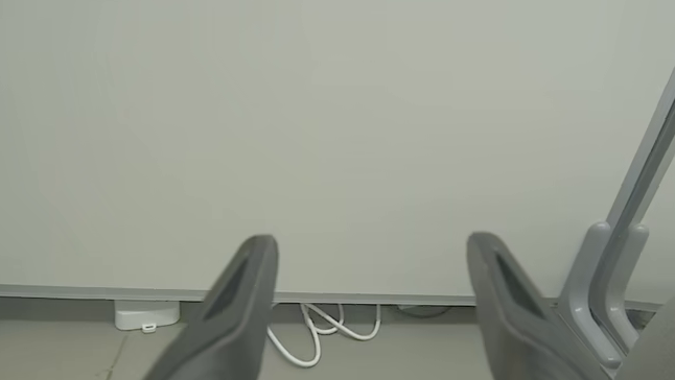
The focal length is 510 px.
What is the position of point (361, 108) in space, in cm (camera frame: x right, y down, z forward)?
(3.3, -10.7, 67.2)

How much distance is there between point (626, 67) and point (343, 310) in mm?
588

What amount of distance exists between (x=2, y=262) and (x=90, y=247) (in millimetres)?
116

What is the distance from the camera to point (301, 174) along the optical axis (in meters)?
0.706

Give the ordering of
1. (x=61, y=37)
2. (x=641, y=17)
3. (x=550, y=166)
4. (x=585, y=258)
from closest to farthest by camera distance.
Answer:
(x=61, y=37) < (x=641, y=17) < (x=550, y=166) < (x=585, y=258)

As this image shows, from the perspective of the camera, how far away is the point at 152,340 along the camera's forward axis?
776 millimetres

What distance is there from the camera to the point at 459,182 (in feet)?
2.424

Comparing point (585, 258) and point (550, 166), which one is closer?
point (550, 166)

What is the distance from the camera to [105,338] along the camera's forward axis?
2.526 feet

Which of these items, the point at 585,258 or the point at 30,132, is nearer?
the point at 30,132

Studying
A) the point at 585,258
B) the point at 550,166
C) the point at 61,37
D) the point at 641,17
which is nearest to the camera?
the point at 61,37

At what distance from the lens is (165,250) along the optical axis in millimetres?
737

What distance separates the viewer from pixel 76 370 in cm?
71.3

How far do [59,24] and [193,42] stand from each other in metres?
0.142

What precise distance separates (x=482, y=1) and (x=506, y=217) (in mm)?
327

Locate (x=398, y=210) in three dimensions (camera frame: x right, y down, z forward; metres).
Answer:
(0.092, 0.030, 0.749)

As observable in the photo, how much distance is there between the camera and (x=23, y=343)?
0.743m

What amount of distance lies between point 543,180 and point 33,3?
688 millimetres

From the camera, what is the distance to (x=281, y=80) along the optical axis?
2.119 ft

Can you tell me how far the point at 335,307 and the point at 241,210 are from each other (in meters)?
0.278

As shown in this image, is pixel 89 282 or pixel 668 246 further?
pixel 668 246

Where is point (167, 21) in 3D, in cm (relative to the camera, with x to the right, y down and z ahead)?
(-18.9, -19.0, 60.2)

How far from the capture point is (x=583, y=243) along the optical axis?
82.0cm
